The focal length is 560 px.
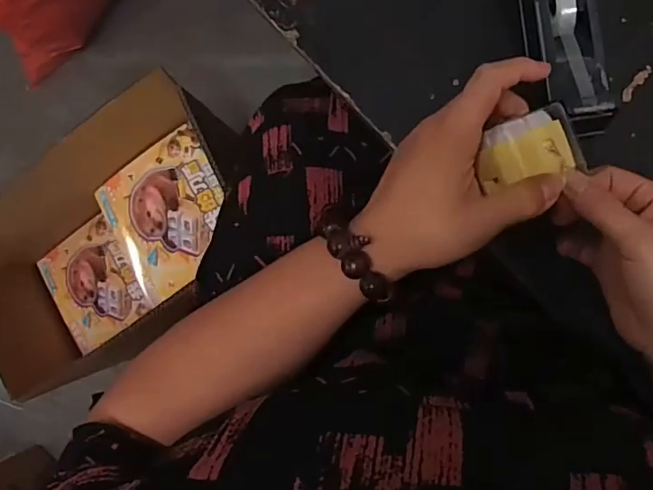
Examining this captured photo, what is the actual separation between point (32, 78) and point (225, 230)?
943 millimetres

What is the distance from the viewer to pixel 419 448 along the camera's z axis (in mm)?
229

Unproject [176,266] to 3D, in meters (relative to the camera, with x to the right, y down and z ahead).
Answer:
(-0.205, 0.032, 0.736)

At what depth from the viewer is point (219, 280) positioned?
1.540 ft

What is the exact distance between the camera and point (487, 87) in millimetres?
290

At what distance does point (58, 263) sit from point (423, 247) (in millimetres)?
761

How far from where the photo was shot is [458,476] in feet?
0.714

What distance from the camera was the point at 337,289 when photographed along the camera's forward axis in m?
0.327

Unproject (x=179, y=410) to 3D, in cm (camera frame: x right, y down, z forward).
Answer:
(-8.8, 9.6, 30.8)

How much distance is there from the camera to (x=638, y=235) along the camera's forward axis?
265 mm

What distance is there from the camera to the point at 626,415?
0.254 metres

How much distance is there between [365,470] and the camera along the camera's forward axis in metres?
0.219

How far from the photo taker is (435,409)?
253 millimetres

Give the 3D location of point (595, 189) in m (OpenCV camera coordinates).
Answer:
(0.148, -0.029, 0.280)
